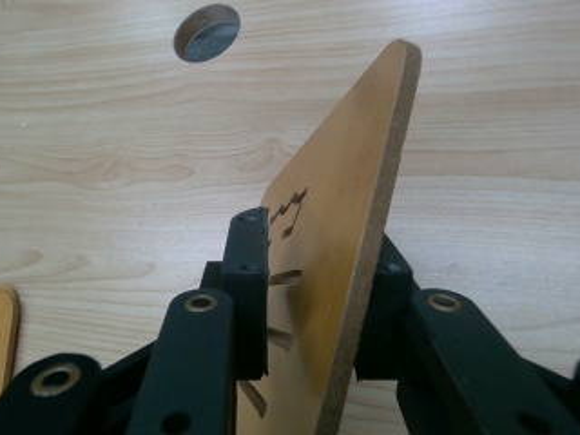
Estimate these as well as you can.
the spot at (176, 165) camera depth: 0.233 m
measured depth of the spot at (359, 214): 0.071 m
estimated depth of the spot at (46, 167): 0.261 m
depth reading for the spot at (405, 216): 0.189 m
distance from camera to the spot at (421, 187): 0.192 m
3D distance between the spot at (405, 216) and the spot at (176, 165): 0.133 m
range to the spot at (559, 231): 0.171 m
